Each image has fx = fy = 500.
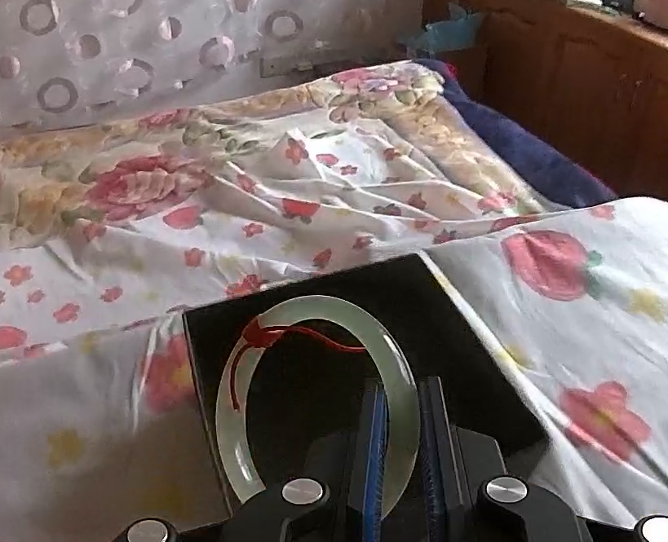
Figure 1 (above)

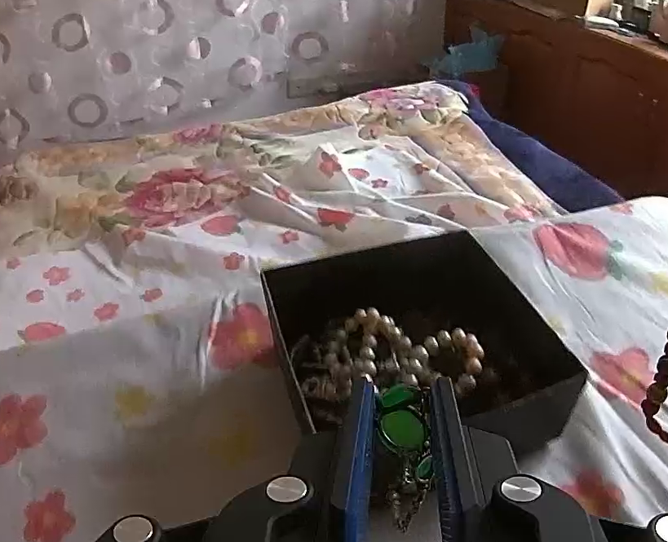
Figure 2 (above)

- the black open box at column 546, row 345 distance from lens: 23 cm
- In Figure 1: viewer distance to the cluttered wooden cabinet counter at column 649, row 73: 117 cm
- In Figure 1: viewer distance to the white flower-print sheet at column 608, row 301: 32 cm
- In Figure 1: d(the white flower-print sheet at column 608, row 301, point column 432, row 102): 97 cm
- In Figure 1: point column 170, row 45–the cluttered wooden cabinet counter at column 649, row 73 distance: 167 cm
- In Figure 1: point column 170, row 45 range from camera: 173 cm
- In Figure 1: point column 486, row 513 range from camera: 7 cm
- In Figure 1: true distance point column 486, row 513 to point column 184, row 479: 20 cm
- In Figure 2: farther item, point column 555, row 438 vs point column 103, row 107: Point column 103, row 107
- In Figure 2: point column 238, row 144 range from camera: 119 cm
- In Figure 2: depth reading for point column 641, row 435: 24 cm
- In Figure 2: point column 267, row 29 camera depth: 185 cm
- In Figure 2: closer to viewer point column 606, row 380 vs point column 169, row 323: Point column 606, row 380
